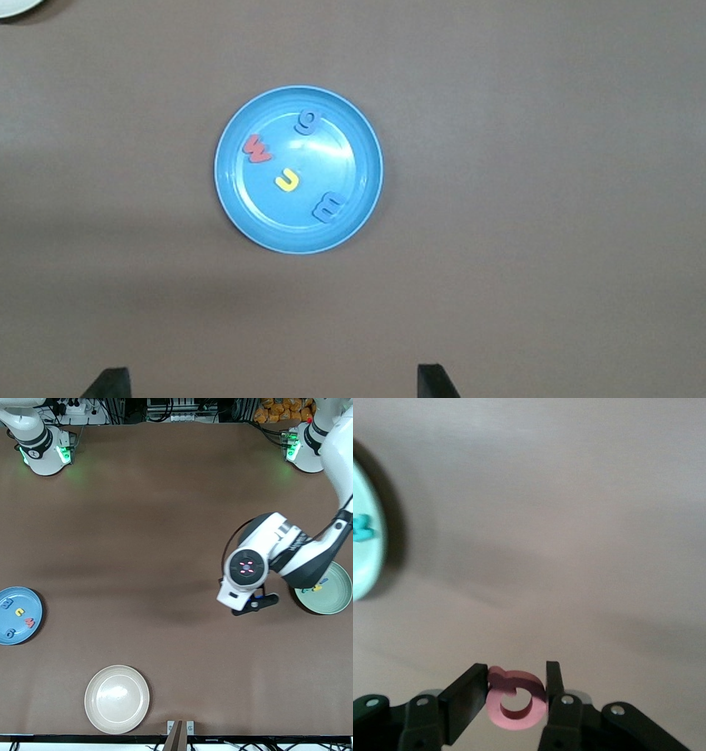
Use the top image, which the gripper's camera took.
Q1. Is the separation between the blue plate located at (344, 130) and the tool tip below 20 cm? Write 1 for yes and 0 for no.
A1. 0

